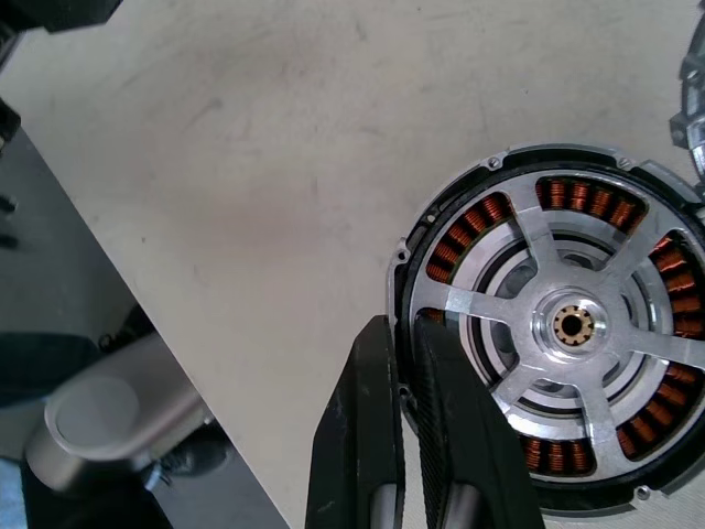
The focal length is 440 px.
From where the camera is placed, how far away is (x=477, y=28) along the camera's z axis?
0.197m

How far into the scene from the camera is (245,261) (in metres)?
0.206

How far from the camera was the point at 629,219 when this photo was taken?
0.095 metres

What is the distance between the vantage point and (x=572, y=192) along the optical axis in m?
0.096

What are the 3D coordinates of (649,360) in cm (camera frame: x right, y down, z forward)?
(6.5, 2.1, 9.1)

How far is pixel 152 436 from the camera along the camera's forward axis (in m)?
0.349

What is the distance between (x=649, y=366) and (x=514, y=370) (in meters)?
0.028

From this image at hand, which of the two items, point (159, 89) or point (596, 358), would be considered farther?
point (159, 89)

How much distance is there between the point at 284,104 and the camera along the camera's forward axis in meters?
0.220

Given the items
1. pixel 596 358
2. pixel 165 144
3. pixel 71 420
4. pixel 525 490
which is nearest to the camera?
pixel 525 490

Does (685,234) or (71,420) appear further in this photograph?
(71,420)

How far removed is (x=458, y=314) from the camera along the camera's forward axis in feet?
0.317

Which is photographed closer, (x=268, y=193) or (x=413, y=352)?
(x=413, y=352)

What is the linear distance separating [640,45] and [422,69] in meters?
0.089

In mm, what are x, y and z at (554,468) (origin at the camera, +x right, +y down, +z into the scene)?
(45, 44, 91)

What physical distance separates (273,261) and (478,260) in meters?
0.122

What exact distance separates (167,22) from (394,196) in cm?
17.9

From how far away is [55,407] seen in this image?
33.8 centimetres

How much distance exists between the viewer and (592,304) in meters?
0.090

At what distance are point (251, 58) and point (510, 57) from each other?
0.429ft

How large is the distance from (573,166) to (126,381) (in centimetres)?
37.6

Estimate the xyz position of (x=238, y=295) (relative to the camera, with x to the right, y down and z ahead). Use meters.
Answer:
(-0.050, 0.016, 0.202)

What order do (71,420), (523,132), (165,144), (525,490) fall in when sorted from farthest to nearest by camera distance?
(71,420) > (165,144) > (523,132) > (525,490)
